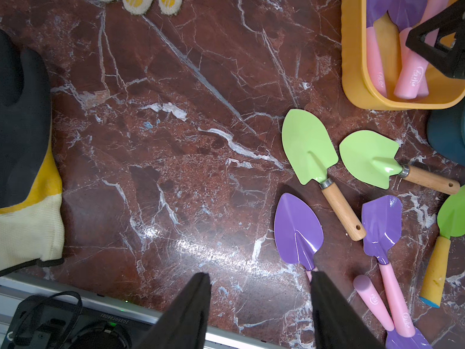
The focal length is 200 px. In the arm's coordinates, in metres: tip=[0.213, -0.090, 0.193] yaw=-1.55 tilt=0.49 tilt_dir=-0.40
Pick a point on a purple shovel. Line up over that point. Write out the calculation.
Purple shovel: pixel (299, 236)
Spot straight below the gripper: (231, 204)
Gap right in the picture ≈ 0.096 m
Gap up in the picture ≈ -0.046 m
Picture right, in the arm's axes = (cos(yaw), sin(yaw)) = (cos(-1.55), sin(-1.55)) = (0.021, -1.000)
Picture up, in the arm's axes = (-sin(yaw), cos(yaw)) = (1.000, 0.021)
Move = gap right × picture right + gap up × picture up = 0.096 × (0.021, -1.000) + (-0.046) × (1.000, 0.021) = (-0.044, -0.097) m
Target = tip + move = (0.213, -0.090) + (-0.044, -0.097) = (0.169, -0.187) m
Length of the move = √((-0.044)² + (-0.097)²) = 0.107 m
Lined up already (within 0.02 m)? 0.107 ≥ 0.02, so no
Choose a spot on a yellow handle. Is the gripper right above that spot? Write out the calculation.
Yellow handle: pixel (434, 279)
Spot straight below the gripper: (231, 204)
Gap right in the picture ≈ 0.307 m
Gap up in the picture ≈ -0.116 m
Picture right, in the arm's axes = (cos(yaw), sin(yaw)) = (cos(-1.55), sin(-1.55)) = (0.021, -1.000)
Picture up, in the arm's axes = (-sin(yaw), cos(yaw)) = (1.000, 0.021)
Move = gap right × picture right + gap up × picture up = 0.307 × (0.021, -1.000) + (-0.116) × (1.000, 0.021) = (-0.110, -0.309) m
Target = tip + move = (0.213, -0.090) + (-0.110, -0.309) = (0.103, -0.399) m
Length of the move = √((-0.110)² + (-0.309)²) = 0.328 m
Lined up (within 0.02 m)? 0.328 ≥ 0.02, so no
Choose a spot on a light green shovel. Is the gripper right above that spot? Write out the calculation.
Light green shovel: pixel (307, 144)
Spot straight below the gripper: (231, 204)
Gap right in the picture ≈ 0.108 m
Gap up in the picture ≈ 0.078 m
Picture right, in the arm's axes = (cos(yaw), sin(yaw)) = (cos(-1.55), sin(-1.55)) = (0.021, -1.000)
Picture up, in the arm's axes = (-sin(yaw), cos(yaw)) = (1.000, 0.021)
Move = gap right × picture right + gap up × picture up = 0.108 × (0.021, -1.000) + 0.078 × (1.000, 0.021) = (0.080, -0.106) m
Target = tip + move = (0.213, -0.090) + (0.080, -0.106) = (0.293, -0.196) m
Length of the move = √(0.080² + (-0.106)²) = 0.133 m
Lined up (within 0.02 m)? 0.133 ≥ 0.02, so no
